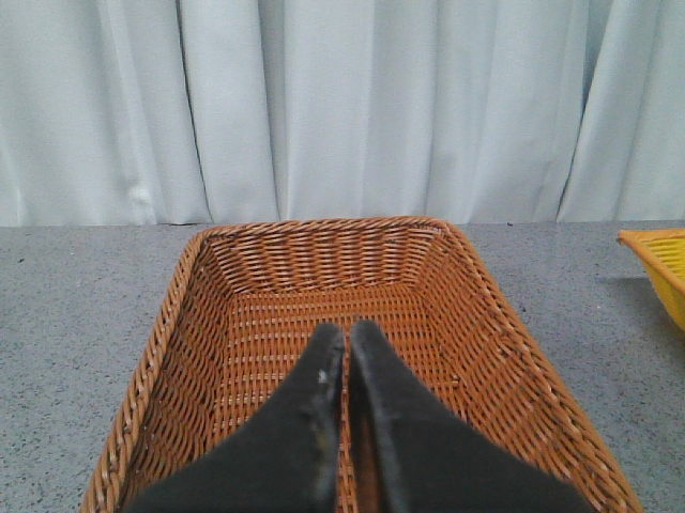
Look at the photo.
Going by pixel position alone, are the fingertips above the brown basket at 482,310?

No.

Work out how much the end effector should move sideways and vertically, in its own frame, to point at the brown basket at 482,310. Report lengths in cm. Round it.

It's 10 cm right and 11 cm down.

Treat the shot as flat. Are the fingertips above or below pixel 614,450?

The fingertips appear above pixel 614,450 in the shot.

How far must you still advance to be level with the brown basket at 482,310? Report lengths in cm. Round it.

24 cm more.

